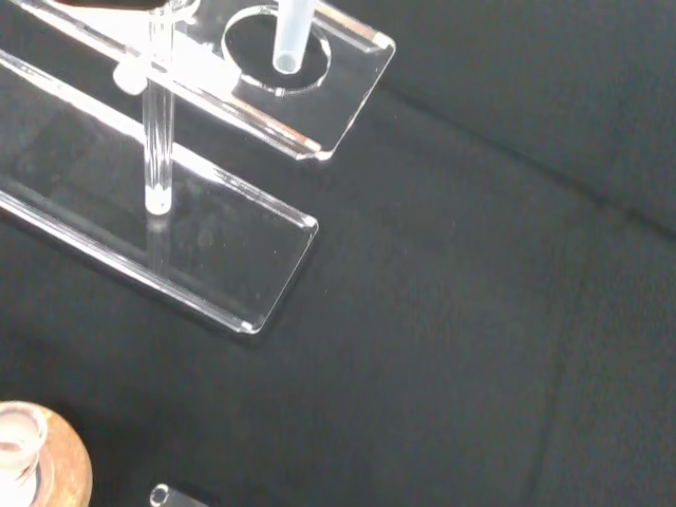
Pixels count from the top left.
Let me check the distance from the surface at (211, 271) to the surface at (144, 356).
A) 5.9 inches
B) 2.7 inches
B) 2.7 inches
Estimate the distance between the camera and the surface at (533, 324).
A) 9.2 inches
B) 4.5 inches
C) 18.5 inches
C) 18.5 inches
The surface at (33, 192) is how far from the camera?
A) 16.4 inches
B) 30.2 inches
C) 55.7 inches
D) 8.9 inches
A) 16.4 inches
Which is farther out, the surface at (449, 200) or the surface at (211, 271)?
A) the surface at (211, 271)
B) the surface at (449, 200)
B) the surface at (449, 200)
Is the surface at (494, 18) more remote from the camera than the surface at (144, 356)?
A) No
B) Yes
B) Yes
If I'm looking through this camera, how far away is the surface at (47, 121)?
A) 8.5 inches
B) 12.1 inches
C) 5.9 inches
D) 17.4 inches
D) 17.4 inches
